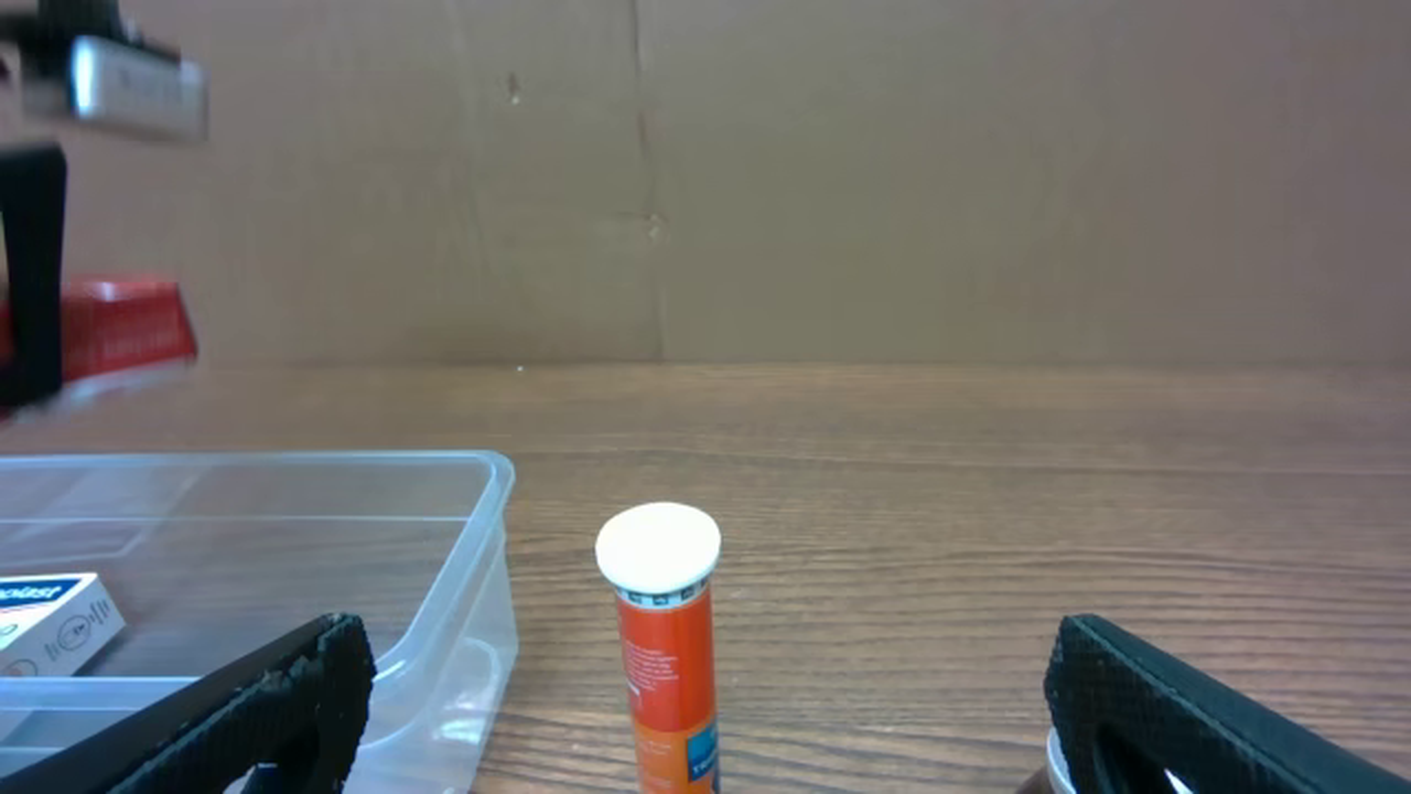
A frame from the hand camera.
Operator: how wide the white cap is?
Robot: 34 millimeters
Operator: What's the distance from my viewpoint to the white cap?
Robot: 198 millimeters
Operator: I want to know how far the white cap seen at x=658, y=541 is from the container seen at x=316, y=528.
Robot: 224 millimeters
